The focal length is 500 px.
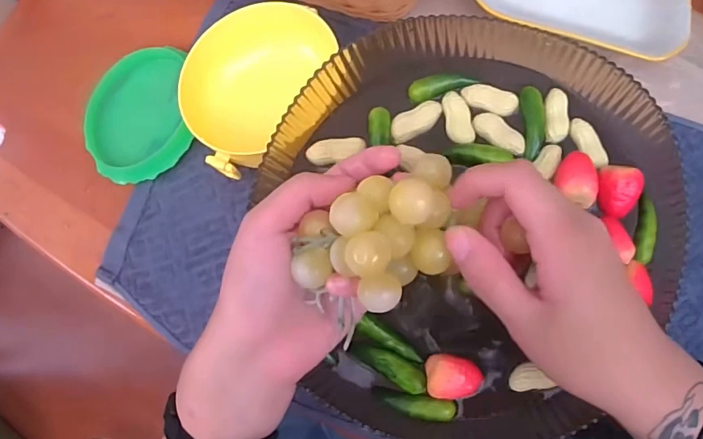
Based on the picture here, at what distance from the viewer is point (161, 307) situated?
1.259ft

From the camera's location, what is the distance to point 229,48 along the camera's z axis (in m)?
0.360

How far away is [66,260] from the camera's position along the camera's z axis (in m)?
0.403

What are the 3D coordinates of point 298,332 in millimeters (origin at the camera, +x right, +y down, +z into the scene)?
(-27, 58, 248)

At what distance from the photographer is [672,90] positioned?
34.7 cm

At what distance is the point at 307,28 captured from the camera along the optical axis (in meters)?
0.363

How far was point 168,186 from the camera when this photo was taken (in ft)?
1.321

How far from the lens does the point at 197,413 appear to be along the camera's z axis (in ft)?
0.805

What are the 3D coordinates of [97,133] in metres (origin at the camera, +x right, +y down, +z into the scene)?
(-0.237, -0.074, 0.412)

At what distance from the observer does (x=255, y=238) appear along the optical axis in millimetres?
240

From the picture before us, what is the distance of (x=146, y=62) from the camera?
0.398m
